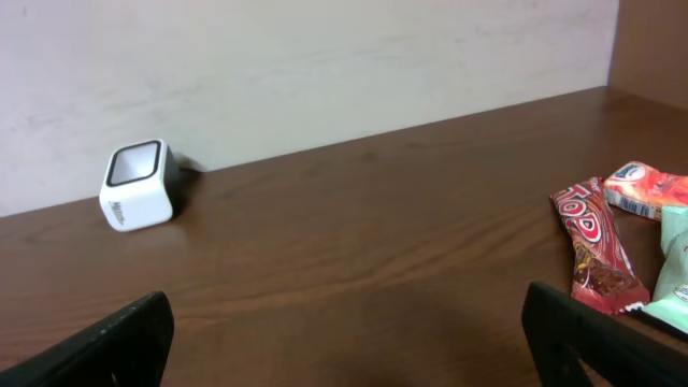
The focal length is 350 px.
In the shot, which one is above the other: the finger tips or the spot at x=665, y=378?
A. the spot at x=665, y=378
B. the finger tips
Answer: B
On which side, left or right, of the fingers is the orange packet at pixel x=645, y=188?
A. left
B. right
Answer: B
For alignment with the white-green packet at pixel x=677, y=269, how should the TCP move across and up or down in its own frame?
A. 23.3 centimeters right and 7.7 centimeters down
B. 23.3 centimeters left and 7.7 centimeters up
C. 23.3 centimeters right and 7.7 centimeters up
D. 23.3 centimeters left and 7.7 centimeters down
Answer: A
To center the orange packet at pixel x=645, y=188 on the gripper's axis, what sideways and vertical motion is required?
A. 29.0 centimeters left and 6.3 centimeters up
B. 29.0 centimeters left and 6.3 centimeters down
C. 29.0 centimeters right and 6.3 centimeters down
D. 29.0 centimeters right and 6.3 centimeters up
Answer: C
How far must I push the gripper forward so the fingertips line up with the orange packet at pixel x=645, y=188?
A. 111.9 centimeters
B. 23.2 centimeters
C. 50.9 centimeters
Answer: B
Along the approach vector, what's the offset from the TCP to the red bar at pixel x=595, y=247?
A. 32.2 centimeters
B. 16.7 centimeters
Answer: B
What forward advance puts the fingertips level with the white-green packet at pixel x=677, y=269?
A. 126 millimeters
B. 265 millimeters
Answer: A
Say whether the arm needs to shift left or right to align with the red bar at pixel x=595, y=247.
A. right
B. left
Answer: A
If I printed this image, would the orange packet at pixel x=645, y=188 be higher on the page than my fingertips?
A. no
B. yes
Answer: B
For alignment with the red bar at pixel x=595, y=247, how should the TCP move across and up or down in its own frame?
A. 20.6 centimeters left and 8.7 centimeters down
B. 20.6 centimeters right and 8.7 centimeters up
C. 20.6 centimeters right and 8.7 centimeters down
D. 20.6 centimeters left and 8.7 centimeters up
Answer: C
